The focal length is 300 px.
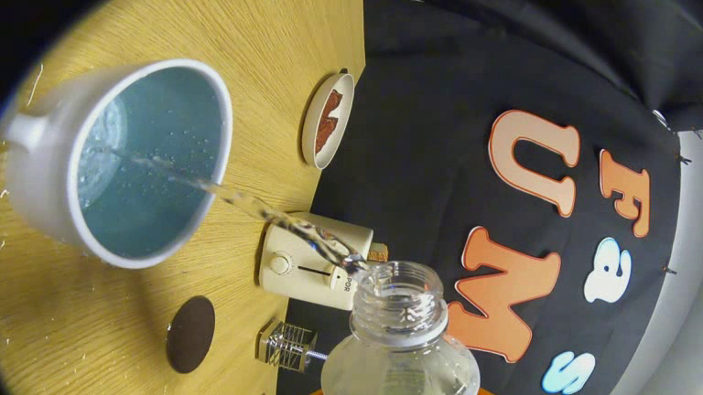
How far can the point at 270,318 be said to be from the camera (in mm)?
516

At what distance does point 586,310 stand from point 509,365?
12.28 inches

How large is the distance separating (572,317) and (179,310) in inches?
36.32

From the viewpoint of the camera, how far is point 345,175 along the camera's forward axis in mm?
693

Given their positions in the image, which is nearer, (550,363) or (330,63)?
(330,63)

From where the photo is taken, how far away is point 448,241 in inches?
25.77

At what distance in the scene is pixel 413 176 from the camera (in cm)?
68.6

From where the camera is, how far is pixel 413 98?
2.383 feet

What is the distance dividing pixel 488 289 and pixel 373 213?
1.136 feet

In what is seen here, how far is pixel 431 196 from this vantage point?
676 millimetres

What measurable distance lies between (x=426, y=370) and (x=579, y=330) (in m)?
0.914

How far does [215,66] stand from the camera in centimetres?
20.1

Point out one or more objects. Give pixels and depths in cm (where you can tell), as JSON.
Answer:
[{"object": "desk", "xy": [84, 349]}, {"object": "clear stream", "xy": [248, 208]}, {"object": "dark round coaster", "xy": [190, 334], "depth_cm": 24.3}, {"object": "uncapped bottle", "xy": [400, 377], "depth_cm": 7.8}, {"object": "cup", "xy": [116, 163]}]

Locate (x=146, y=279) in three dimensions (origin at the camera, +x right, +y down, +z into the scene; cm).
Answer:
(-15.9, 5.7, 18.0)

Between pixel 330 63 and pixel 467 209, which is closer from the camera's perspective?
pixel 330 63

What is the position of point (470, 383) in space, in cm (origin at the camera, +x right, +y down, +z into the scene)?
(4.1, 7.4, 8.0)

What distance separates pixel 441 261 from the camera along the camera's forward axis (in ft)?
2.122

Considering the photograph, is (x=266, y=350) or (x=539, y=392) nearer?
(x=266, y=350)
